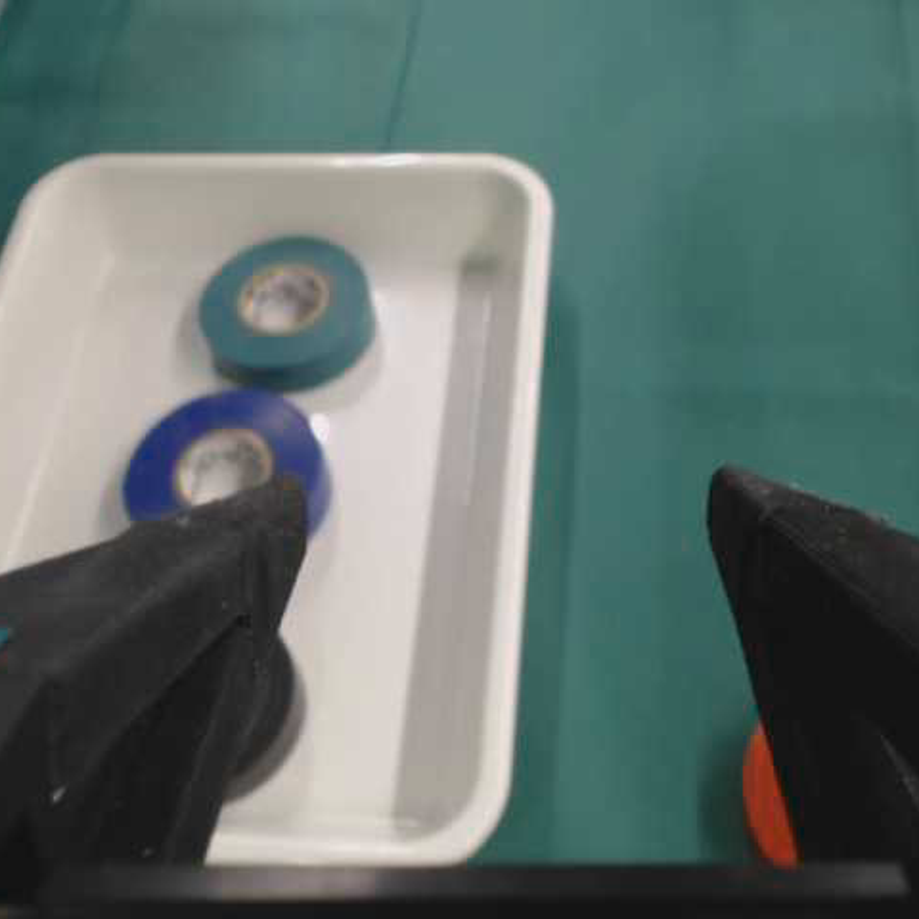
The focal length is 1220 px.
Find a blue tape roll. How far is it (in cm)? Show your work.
Location: (288, 314)
Edges: (210, 340), (368, 288)
Size in the image = sqrt((368 - 210)**2 + (340 - 288)**2) = 166 px
True size ~ 6.7 cm
Distance from the camera = focal length * true size / size in the image = 1220 * 6.7 / 166 = 49.2 cm
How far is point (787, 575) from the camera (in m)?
0.13
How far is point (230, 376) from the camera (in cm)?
49.8
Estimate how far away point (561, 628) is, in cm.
43.3
